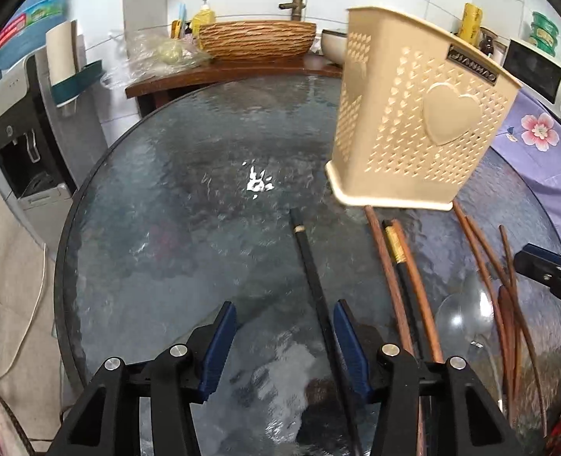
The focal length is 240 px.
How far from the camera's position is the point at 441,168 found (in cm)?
16.4

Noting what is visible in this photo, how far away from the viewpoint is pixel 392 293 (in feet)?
0.462

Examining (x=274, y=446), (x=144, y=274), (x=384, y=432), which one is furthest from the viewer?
(x=144, y=274)

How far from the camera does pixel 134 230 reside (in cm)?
17.2

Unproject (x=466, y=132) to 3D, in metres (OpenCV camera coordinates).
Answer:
(0.145, -0.079, 0.132)

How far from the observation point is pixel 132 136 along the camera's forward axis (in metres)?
0.279

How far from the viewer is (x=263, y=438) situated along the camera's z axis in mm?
88

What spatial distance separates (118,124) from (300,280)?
0.861 m

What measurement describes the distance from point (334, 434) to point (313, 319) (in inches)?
2.87

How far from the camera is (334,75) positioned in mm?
563

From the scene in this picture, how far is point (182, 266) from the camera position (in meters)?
0.154

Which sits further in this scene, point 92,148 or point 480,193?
point 92,148

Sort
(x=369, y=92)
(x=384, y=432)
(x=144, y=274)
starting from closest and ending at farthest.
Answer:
(x=384, y=432), (x=369, y=92), (x=144, y=274)

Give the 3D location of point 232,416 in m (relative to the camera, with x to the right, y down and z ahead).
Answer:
(-0.027, 0.099, 0.095)

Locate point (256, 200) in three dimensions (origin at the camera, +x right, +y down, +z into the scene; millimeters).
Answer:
(-20, -23, 197)

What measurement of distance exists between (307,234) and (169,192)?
13.1 centimetres

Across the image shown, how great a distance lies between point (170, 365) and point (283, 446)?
8.1 centimetres

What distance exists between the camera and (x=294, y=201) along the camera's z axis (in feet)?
0.651

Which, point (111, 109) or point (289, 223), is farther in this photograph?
point (111, 109)

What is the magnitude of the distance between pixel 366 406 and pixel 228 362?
8.4 centimetres

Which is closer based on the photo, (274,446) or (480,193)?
(274,446)

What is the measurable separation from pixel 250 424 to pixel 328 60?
954mm

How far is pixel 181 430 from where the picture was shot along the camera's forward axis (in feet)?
0.130
